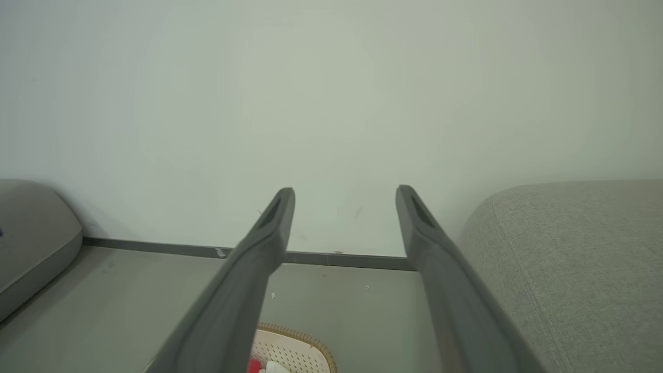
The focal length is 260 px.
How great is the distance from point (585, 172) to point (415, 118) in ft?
1.033

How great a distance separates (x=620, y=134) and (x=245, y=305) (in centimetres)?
59.9

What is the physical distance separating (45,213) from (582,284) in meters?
1.292

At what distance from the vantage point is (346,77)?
451 millimetres

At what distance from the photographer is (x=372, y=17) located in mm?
393

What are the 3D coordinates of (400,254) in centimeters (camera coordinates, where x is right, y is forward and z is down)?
(17.7, 65.5, 17.9)

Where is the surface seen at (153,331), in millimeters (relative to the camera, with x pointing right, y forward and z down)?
(-450, 635, 376)

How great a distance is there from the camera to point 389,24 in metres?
0.393

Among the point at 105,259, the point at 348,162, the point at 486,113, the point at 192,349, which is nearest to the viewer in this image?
the point at 192,349

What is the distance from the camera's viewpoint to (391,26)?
0.394m

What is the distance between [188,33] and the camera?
47.3cm

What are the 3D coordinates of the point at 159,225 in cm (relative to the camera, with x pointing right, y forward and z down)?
(-55.0, 81.9, 13.6)

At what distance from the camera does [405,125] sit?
47.2 centimetres

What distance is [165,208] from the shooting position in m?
0.767

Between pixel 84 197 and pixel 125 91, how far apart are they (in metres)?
0.504

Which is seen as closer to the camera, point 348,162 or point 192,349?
point 192,349

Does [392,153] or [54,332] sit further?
[54,332]

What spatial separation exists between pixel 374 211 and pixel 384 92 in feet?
0.877

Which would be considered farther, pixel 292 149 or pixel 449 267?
pixel 292 149

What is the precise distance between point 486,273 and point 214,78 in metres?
0.564

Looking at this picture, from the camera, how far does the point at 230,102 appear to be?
0.529 meters

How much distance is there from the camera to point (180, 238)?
2.726 ft

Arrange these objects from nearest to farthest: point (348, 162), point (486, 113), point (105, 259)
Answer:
1. point (486, 113)
2. point (348, 162)
3. point (105, 259)
